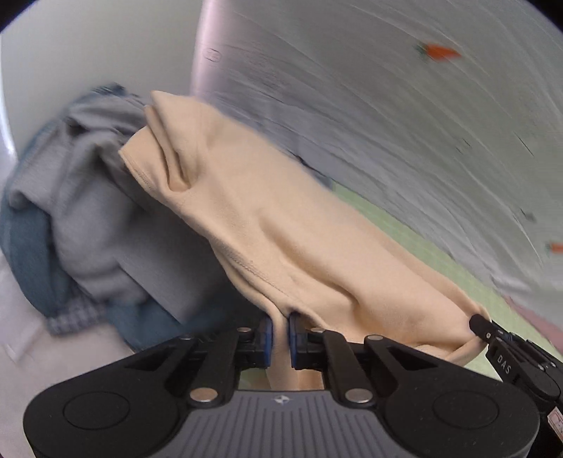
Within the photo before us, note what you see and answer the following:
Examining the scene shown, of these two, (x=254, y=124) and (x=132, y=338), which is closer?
(x=132, y=338)

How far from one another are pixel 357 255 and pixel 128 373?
0.14 meters

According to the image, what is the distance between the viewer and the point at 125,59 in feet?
0.93

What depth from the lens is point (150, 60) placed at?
32.7 centimetres

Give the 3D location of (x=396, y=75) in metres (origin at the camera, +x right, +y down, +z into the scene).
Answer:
(0.199, -0.309, 0.342)

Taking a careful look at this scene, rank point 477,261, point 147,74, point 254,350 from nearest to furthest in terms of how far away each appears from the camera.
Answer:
point 254,350
point 147,74
point 477,261

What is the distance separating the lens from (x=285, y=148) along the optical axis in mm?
527

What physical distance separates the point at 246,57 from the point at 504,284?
2.488ft

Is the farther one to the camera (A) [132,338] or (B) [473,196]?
(B) [473,196]

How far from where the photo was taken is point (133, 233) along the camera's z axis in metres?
0.22

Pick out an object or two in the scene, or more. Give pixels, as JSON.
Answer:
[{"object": "beige garment", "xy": [281, 225]}]

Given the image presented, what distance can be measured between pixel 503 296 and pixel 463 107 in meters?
0.42

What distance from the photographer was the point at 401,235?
0.45 meters

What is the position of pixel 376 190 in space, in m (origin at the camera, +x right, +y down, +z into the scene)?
(0.192, -0.131, 0.493)

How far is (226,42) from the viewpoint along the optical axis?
42.1cm

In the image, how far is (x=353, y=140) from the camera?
0.47m

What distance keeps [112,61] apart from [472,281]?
2.543ft

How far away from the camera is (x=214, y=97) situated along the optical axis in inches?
20.33
